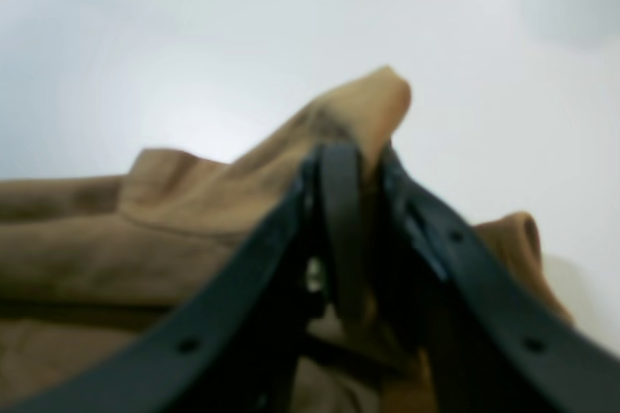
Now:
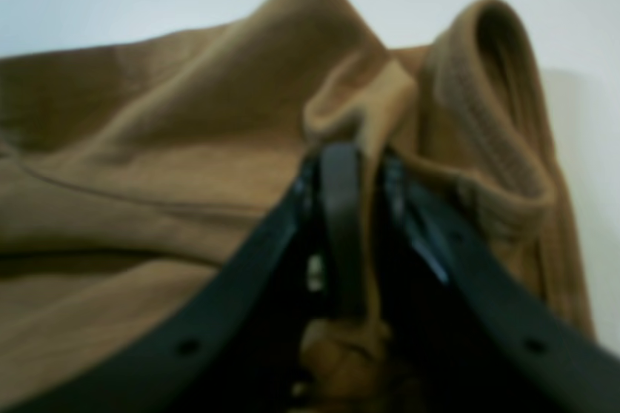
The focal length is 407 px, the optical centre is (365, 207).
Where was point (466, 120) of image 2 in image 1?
hidden
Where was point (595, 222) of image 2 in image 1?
hidden
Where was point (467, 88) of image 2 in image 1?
hidden
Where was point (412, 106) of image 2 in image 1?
hidden
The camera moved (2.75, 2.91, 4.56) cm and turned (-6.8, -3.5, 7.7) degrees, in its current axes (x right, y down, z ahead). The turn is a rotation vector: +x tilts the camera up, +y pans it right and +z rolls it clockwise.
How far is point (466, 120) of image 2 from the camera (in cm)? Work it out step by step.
In image 1: hidden, so can't triangulate
Depth by eye ~ 11.2 cm
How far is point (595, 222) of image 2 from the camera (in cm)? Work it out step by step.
In image 1: hidden, so can't triangulate
Depth by eye ~ 11.7 cm
